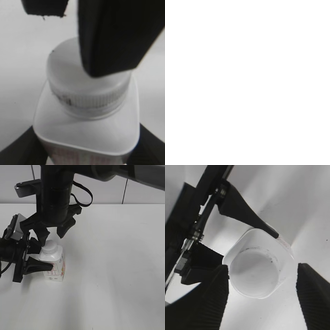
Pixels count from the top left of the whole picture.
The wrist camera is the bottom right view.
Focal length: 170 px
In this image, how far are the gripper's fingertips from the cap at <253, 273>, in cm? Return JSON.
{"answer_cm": 1.2}
